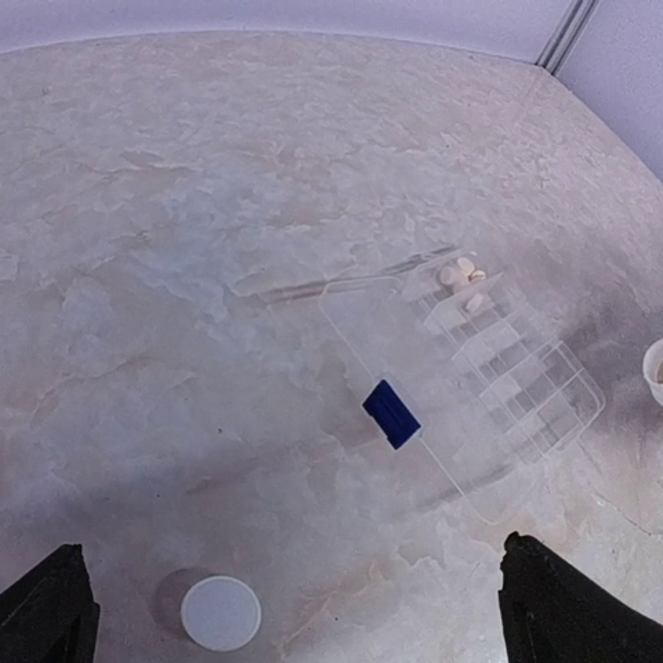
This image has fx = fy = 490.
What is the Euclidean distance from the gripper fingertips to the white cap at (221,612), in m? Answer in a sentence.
The gap between the jaw tips and the white cap at (221,612) is about 0.080 meters.
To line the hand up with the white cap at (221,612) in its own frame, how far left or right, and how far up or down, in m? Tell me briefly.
It's 0.025 meters left and 0.069 meters down.
